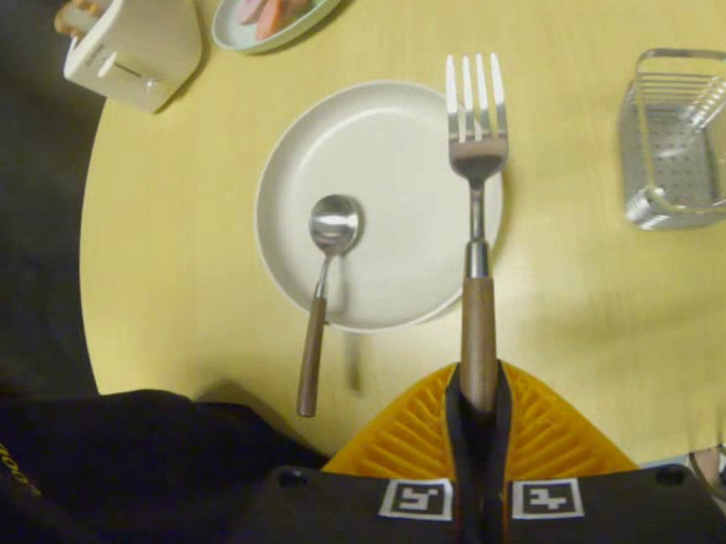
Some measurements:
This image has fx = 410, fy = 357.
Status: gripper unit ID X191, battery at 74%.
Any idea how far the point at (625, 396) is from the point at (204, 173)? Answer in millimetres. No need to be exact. 468
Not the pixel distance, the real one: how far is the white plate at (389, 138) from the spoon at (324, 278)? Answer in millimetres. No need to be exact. 140
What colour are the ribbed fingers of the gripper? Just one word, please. Orange
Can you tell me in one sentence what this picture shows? A gripper holds a fork above a round plate with a spoon resting on it, on a table with a few other kitchen items.
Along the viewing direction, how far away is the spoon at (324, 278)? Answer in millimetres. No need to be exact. 318
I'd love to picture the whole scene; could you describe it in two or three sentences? A light yellowish table is seen from above, with a pale round plate in the middle and a brown-handled spoon lying across its edge. A gripper at the bottom holds a matching fork upright in the view. Around them are a metal wire basket on the right, a white toaster at the upper left and part of another dish with pink and orange items at the top.
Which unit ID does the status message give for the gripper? It's X191.
